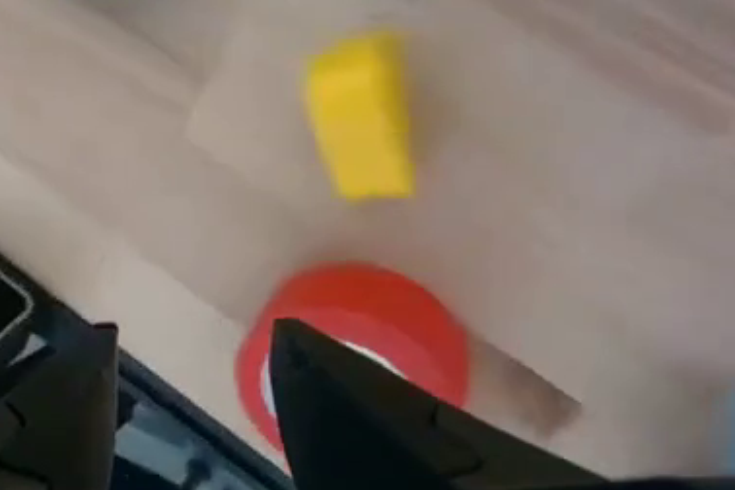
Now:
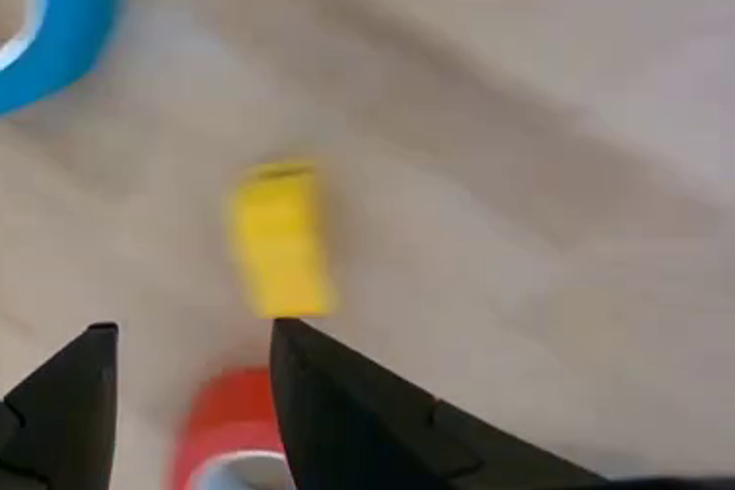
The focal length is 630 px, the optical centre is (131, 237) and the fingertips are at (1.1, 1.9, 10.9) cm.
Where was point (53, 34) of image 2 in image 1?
out of view
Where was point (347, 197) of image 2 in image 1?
[440, 68]
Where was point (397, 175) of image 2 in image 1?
[496, 43]
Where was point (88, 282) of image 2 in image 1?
[172, 174]
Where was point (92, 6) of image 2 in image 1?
out of view
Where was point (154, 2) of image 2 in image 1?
out of view
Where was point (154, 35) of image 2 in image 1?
out of view
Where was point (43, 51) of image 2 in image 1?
out of view
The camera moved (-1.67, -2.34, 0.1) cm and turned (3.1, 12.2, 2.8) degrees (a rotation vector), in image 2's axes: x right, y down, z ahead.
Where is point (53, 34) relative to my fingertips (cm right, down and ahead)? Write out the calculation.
Match in image 1: out of view, so can't triangulate
Depth by eye ~ 14.0 cm
Right of the camera = (x - centre x) * depth / focal length = (53 - 131) * 14.0 / 630 = -1.7 cm
Down from the camera = (y - centre y) * depth / focal length = (34 - 237) * 14.0 / 630 = -4.5 cm
From the fingertips = (right, down, depth) - fingertips = (-1.7, -4.5, 14.0) - (1.1, 1.9, 10.9) = (-2.8, -6.4, 3.1) cm
Between the fingers? no
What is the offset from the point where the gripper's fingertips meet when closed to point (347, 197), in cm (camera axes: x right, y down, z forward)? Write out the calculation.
Match in image 1: (440, 68)
Lens distortion: small
Without the rotation = (440, 68) rotated by (-3.1, -12.2, -2.8) degrees = (278, 105)
Shift in y = 105 - 197 = -92 px
Pixels from centre = 105 - 237 = -132 px
Depth = (focal length * move down - pixels from centre * move ahead) / shift = (630 * (-2.34) - (-132) * 0.1) / (-92) = (-1474.2 - (-13.2)) / (-92) = -1461 / (-92) = 15.9 cm
Right of the camera = (x - centre x) * depth / focal length = (347 - 131) * 15.9 / 630 = 5.5 cm
Down from the camera = (y - centre y) * depth / focal length = (197 - 237) * 15.9 / 630 = -1.0 cm
From the fingertips = (right, down, depth) - fingertips = (5.5, -1.0, 15.9) - (1.1, 1.9, 10.9) = (4.4, -2.9, 5.0) cm
Between the fingers? no
